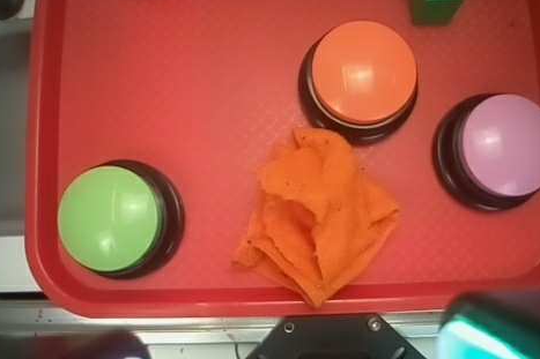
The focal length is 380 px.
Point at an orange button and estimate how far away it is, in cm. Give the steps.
Location: (363, 73)
Edge pixels: (308, 72), (416, 72)
Size in pixels = 416 − 308 = 108 px
Actual size ≈ 7.2 cm
Depth = focal length × actual size / size in pixels = 380 × 7.2 / 108 = 25.3 cm
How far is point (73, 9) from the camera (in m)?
0.28
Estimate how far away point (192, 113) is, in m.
0.28
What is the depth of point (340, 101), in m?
0.25
